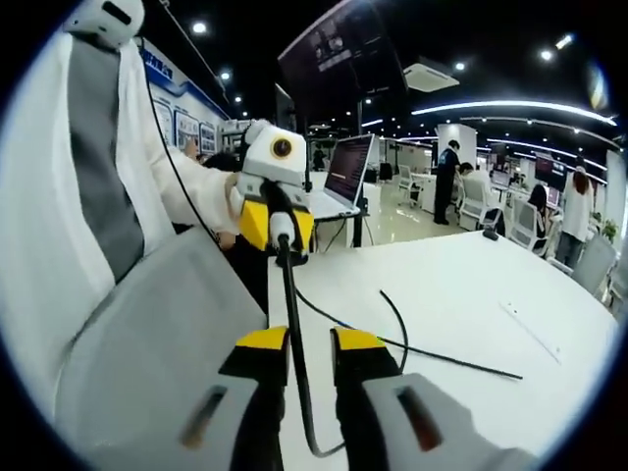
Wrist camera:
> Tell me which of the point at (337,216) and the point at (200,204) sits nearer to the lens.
point at (200,204)
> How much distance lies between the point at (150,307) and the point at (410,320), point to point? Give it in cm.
46.2
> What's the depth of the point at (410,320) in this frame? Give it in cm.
38.7
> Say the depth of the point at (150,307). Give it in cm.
17.1
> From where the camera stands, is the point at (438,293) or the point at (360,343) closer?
point at (360,343)
